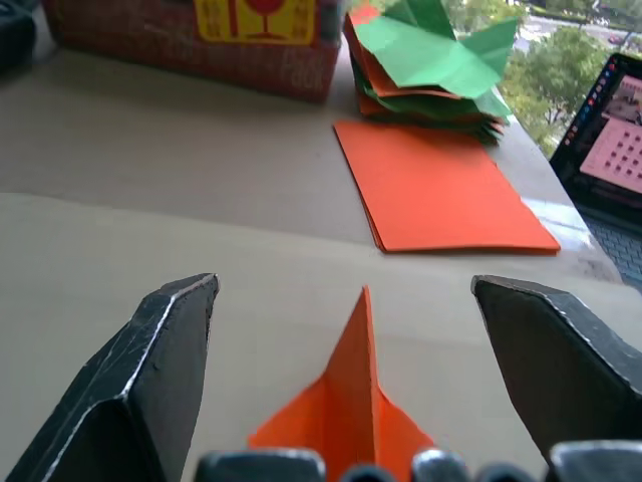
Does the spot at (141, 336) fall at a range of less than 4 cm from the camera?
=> Nope.
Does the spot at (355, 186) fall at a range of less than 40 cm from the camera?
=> Yep.
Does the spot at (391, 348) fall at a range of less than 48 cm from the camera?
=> Yep.
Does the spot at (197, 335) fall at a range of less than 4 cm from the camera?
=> Nope.
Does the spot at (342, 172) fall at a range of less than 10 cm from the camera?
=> Nope.
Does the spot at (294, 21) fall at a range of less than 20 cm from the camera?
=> Nope.
